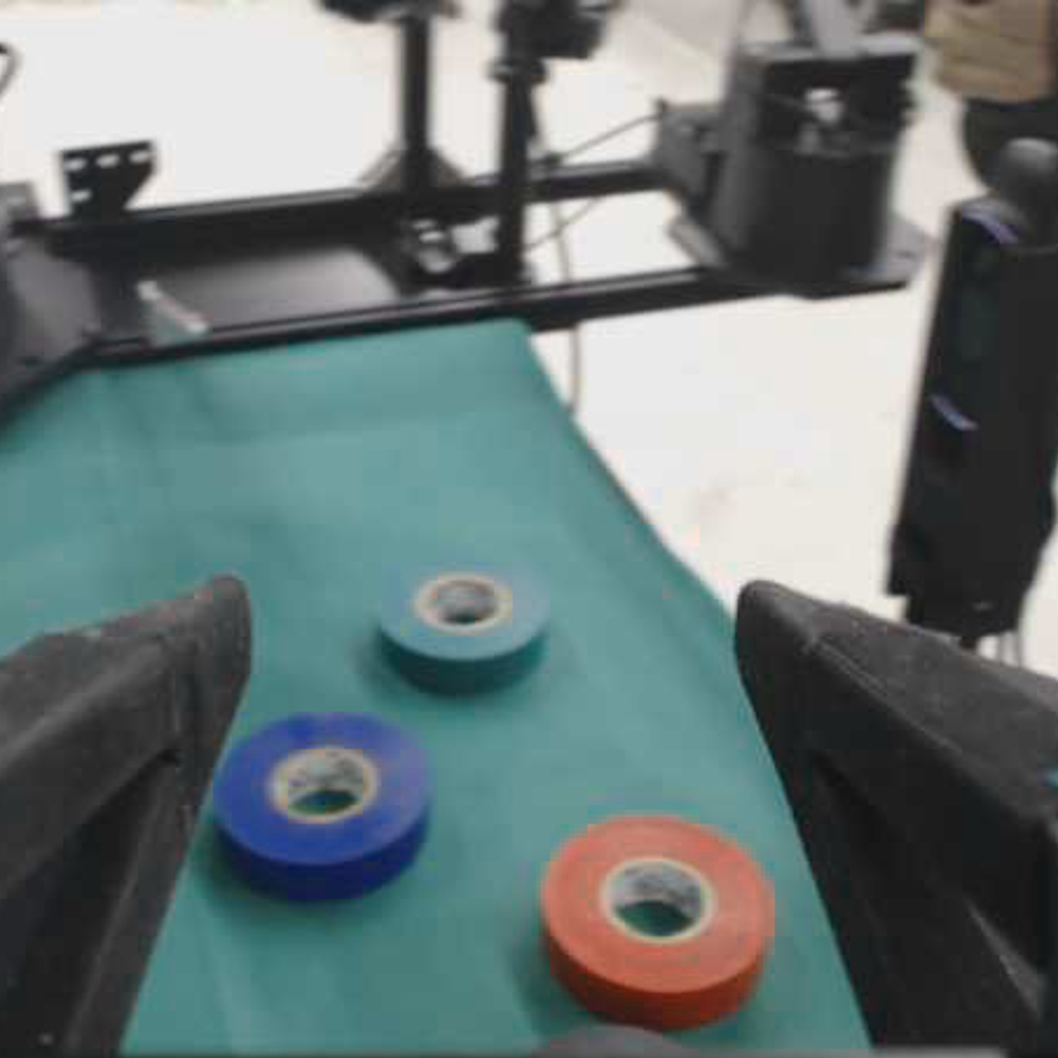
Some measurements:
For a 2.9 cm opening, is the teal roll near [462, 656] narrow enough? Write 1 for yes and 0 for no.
0
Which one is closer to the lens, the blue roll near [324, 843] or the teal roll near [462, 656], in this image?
blue roll
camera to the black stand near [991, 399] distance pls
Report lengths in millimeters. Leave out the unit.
401
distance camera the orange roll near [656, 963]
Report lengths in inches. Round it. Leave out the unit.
18
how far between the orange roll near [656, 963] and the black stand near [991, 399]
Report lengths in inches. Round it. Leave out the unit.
8
